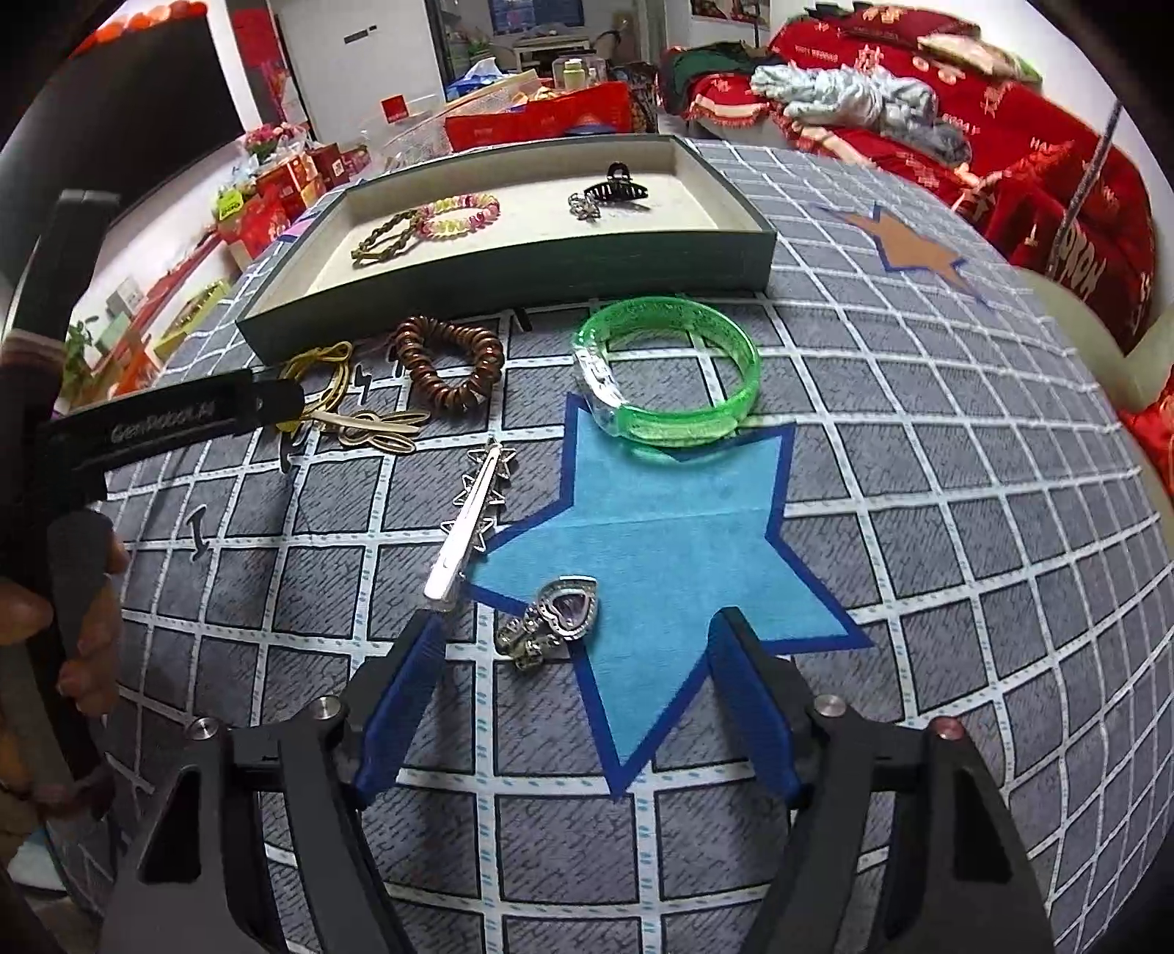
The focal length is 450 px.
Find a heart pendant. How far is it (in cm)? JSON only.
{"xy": [569, 601], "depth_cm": 12.7}
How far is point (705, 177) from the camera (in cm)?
24.3
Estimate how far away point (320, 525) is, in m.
0.15
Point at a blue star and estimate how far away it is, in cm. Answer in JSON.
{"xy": [679, 538], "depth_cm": 13.9}
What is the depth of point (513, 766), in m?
0.11
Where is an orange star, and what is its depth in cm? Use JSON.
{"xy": [902, 249], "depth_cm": 23.7}
